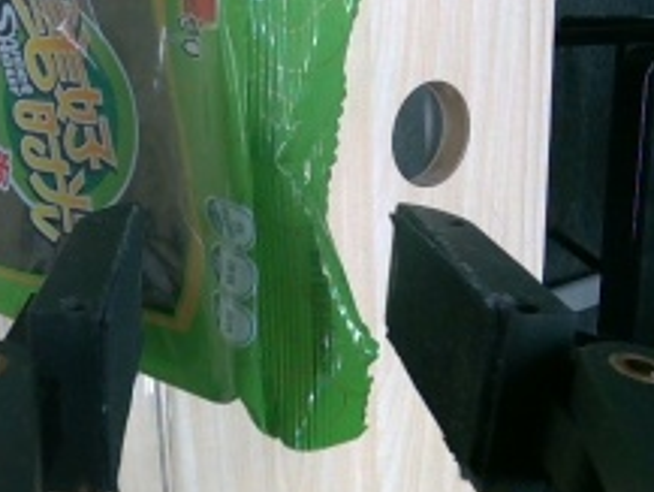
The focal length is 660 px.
Distance of the surface at <242, 28> from the lens?
[1] 10.4 inches [2] 6.6 inches [3] 4.2 inches
3
How far is the surface at <420, 140> from where the picture was taken?
[1] 3.9 inches [2] 8.5 inches [3] 5.8 inches [4] 12.6 inches
4
Do you think the surface at <631, 203> or the surface at <113, 146> is closer to the camera?
[1] the surface at <113, 146> [2] the surface at <631, 203>
1
